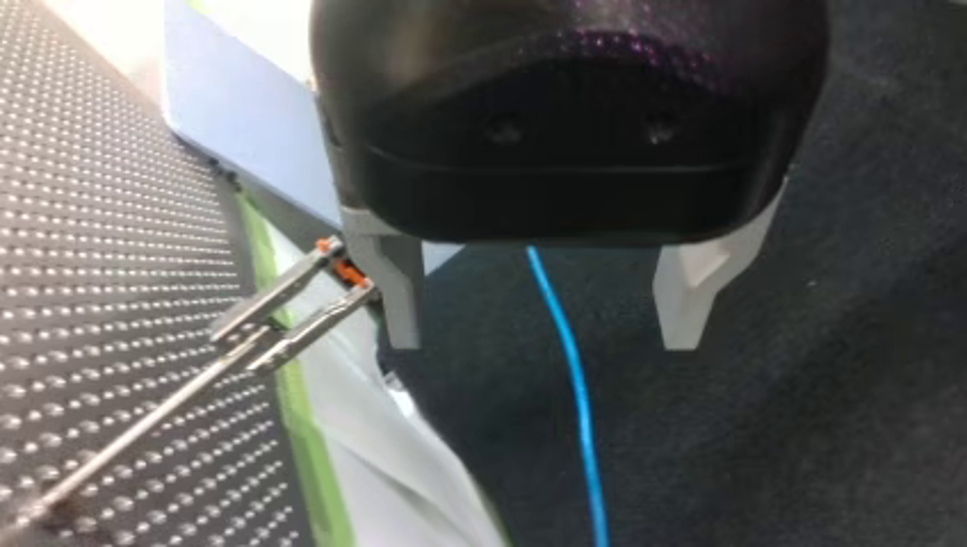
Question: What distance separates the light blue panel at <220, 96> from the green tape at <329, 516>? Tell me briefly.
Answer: approx 67.8 cm

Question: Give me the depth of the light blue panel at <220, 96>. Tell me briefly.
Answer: 95.5 cm from the camera.

